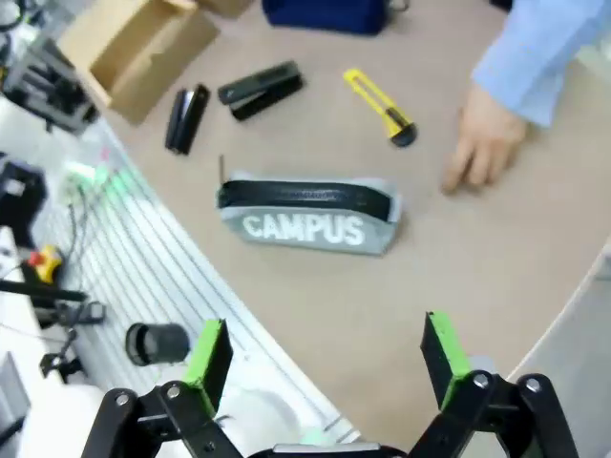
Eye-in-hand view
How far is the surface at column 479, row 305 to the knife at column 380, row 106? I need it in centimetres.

28.9

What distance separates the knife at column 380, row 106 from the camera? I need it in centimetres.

44.6

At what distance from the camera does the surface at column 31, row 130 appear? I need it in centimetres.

60.1

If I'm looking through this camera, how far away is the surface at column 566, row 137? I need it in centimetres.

35.5

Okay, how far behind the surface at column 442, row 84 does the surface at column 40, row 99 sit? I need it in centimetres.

128.6

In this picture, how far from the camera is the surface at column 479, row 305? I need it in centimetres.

36.3

